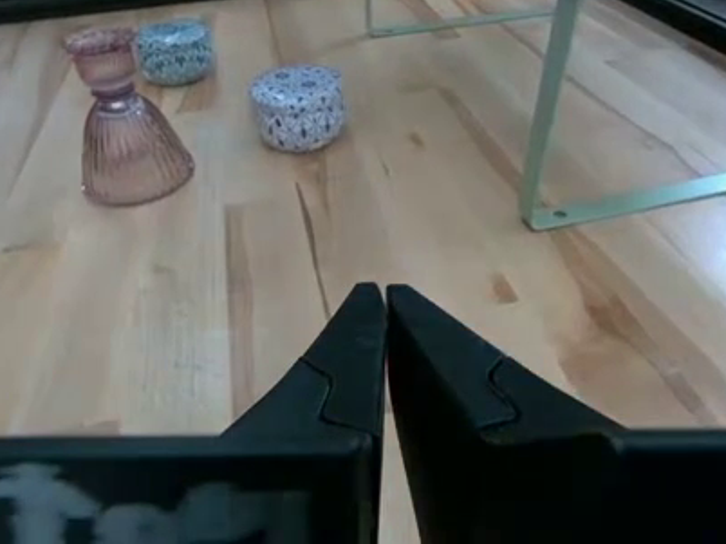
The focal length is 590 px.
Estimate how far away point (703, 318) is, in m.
0.255
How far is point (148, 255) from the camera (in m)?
0.311
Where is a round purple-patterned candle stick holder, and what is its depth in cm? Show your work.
Location: (295, 93)
Edges: (255, 115), (344, 100)
Apparent size = sqrt((344 - 255)^2 + (115 - 100)^2) = 90 px
Real size ≈ 5.7 cm
Distance = focal length * real size / apparent size = 590 * 5.7 / 90 = 37.4 cm
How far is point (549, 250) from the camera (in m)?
0.296
